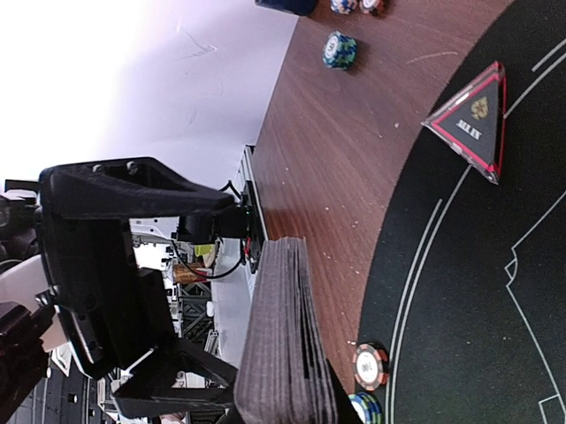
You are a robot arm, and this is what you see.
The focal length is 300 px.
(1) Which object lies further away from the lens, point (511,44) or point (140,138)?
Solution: point (140,138)
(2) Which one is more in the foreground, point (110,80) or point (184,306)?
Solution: point (110,80)
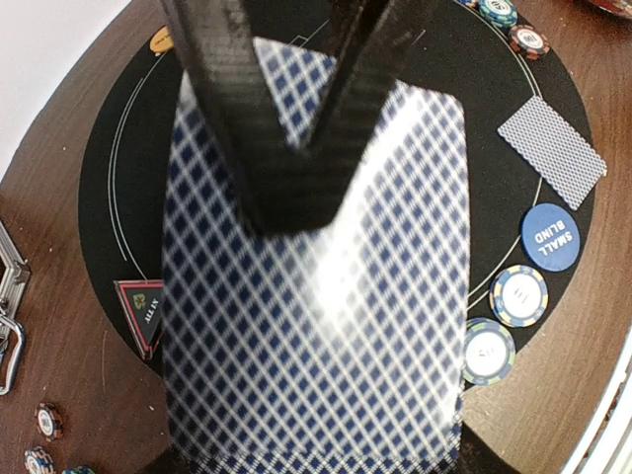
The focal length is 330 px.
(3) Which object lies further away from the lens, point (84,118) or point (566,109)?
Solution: point (84,118)
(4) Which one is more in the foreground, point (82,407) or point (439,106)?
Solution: point (439,106)
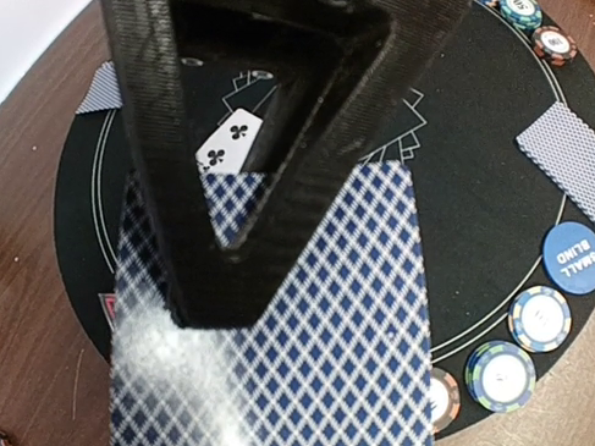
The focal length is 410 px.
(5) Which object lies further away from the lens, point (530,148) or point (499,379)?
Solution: point (530,148)
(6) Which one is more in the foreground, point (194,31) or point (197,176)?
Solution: point (197,176)
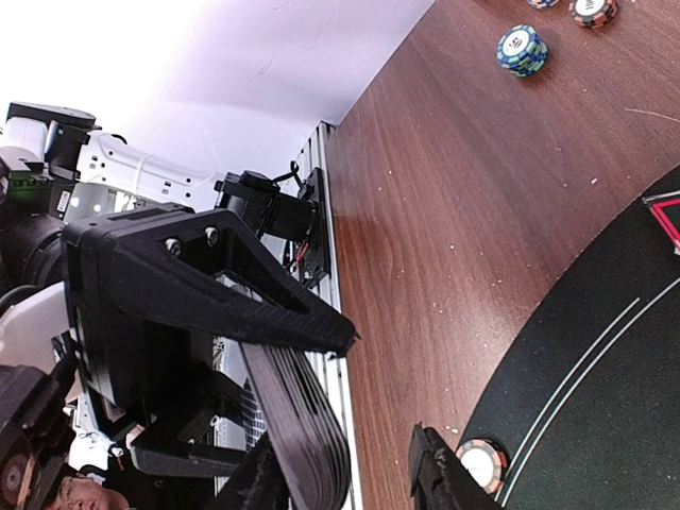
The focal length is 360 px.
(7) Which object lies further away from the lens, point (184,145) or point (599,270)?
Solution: point (184,145)
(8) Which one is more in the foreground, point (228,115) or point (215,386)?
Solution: point (215,386)
